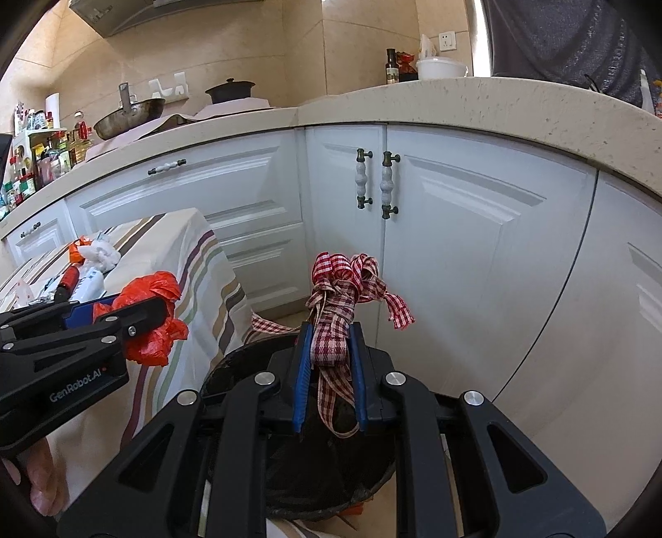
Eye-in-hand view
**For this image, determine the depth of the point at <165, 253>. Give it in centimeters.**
Its depth is about 27.6 cm.

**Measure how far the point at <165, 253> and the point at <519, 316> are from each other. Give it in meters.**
Best guess: 0.450 m.

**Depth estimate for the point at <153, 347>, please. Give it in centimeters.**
Estimated at 11.6 cm.

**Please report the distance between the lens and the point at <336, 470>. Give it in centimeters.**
27.3 cm, roughly.

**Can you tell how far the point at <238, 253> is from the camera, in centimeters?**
It's about 80.2 cm away.

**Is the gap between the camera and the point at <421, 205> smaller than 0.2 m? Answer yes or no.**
No.

